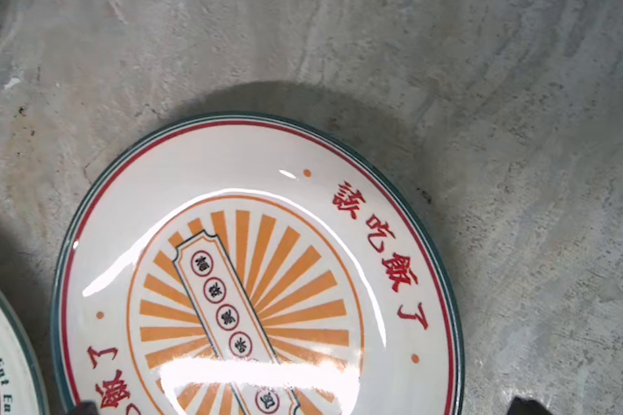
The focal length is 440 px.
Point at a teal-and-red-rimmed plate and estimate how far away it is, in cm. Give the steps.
Position in the image: (256, 330)
Endpoints: (53, 341), (460, 341)
Size in pixels = 460 - 53 = 407 px
Physical size ≈ 20.4 cm
Depth = focal length · physical size / size in pixels = 440 · 20.4 / 407 = 22.1 cm
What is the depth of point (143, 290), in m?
0.239
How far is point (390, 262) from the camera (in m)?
0.199
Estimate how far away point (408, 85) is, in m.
0.213
